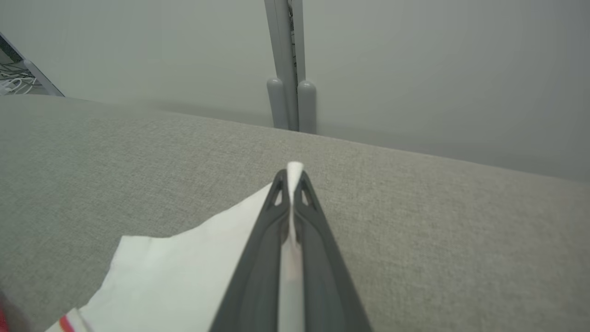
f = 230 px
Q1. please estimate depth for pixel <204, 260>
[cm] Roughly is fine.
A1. about 13 centimeters

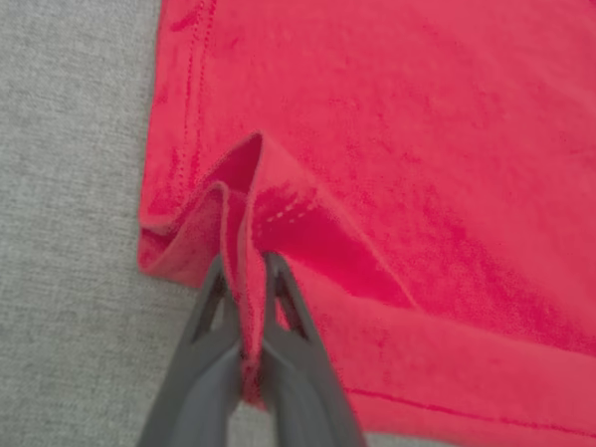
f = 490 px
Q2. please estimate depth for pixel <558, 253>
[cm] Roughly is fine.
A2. about 20 centimeters

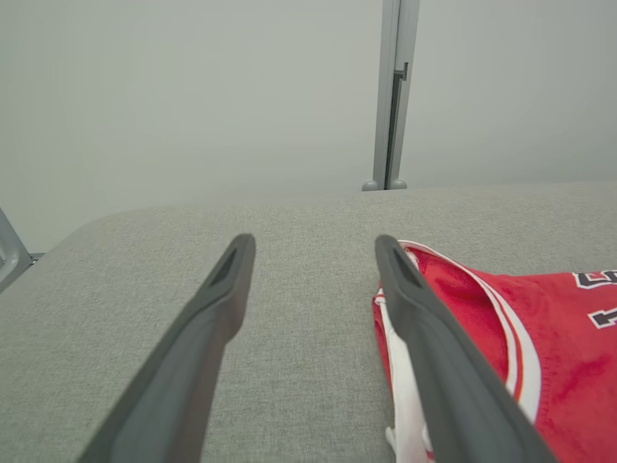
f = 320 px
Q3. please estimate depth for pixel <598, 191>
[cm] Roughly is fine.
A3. about 41 centimeters

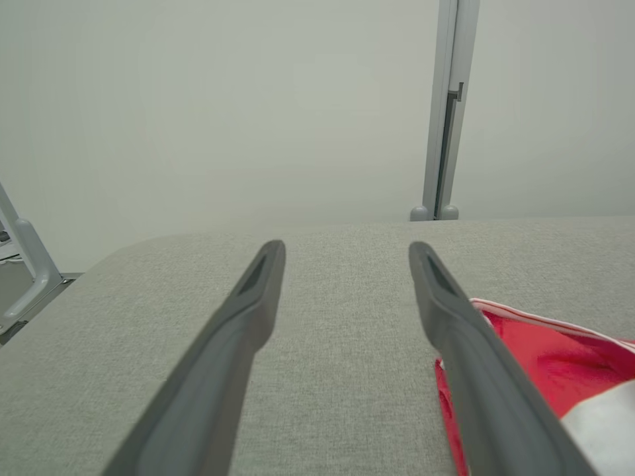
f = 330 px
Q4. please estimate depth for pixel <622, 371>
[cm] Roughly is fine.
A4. about 17 centimeters

